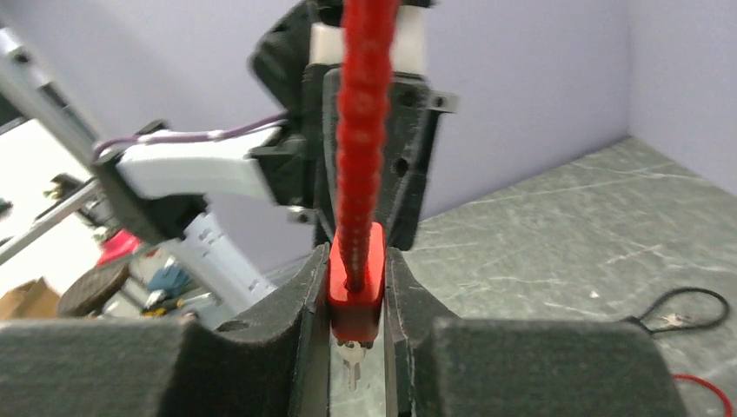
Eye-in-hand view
(1) How much further away from here is the point at (478, 267) than the point at (541, 295)? Report lengths in inches. Format: JSON
Solution: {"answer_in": 3.8}
(2) Of the two, the point at (308, 111) and the point at (198, 18), which is closest to the camera? Format: JSON
Solution: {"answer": "point at (308, 111)"}
(3) What is the depth value of the point at (696, 69)? Report lengths in inches. Format: JSON
Solution: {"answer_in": 23.0}
